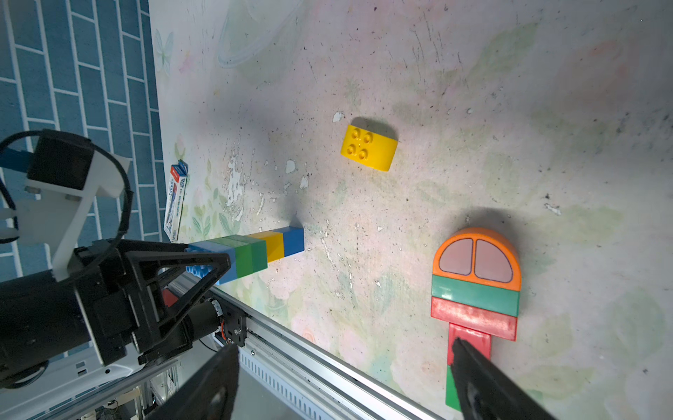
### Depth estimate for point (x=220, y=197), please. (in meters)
Maybe 0.477 m.

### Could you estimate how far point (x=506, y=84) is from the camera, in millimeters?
About 190 mm.

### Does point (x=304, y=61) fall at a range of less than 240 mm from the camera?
Nope.

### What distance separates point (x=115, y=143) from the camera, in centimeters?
About 59.3 cm from the camera.

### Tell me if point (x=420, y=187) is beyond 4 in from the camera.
Yep.

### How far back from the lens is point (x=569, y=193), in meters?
Roughly 0.174 m.

